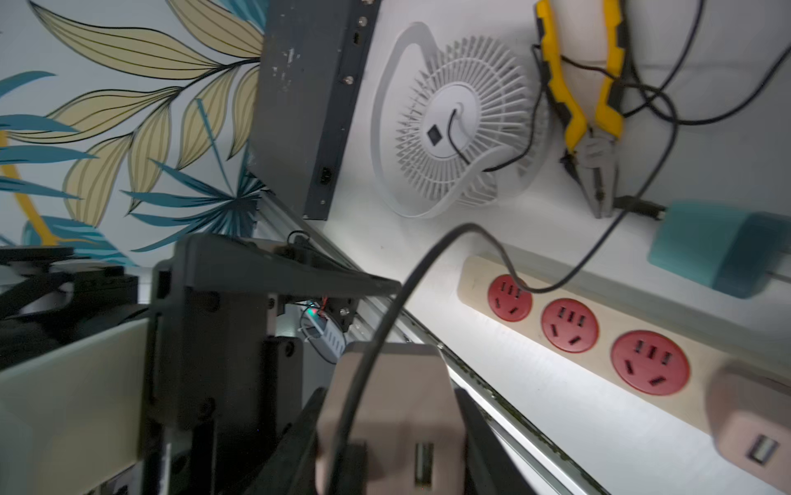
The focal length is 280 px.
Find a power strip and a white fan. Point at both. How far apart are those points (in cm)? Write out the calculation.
Power strip: pixel (668, 361), depth ≈ 17.0 cm
White fan: pixel (471, 79), depth ≈ 22.0 cm
Difference across the image ≈ 21.7 cm
Depth difference = 22.0 - 17.0 = 5.0 cm
Distance = √(difference across the image² + depth difference²) = √(21.7² + 5.0²) = 22.3 cm
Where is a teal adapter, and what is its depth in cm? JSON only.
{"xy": [718, 244], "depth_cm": 15.1}
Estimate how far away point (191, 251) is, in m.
0.11
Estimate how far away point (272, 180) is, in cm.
51.8
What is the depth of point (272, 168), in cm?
52.1
